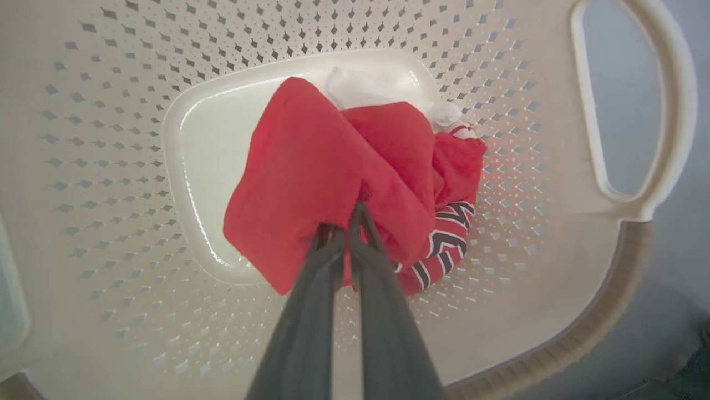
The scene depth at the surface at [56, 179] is 139mm.
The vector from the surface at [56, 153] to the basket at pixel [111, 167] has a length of 35mm.
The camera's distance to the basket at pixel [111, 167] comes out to 174mm.
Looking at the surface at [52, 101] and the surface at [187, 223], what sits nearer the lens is the surface at [52, 101].
